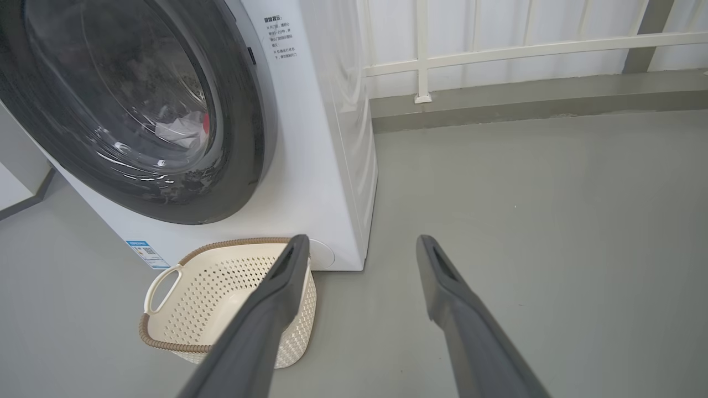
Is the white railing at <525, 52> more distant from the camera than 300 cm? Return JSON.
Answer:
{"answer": false}
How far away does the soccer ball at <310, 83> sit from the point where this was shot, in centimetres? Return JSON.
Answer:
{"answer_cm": null}
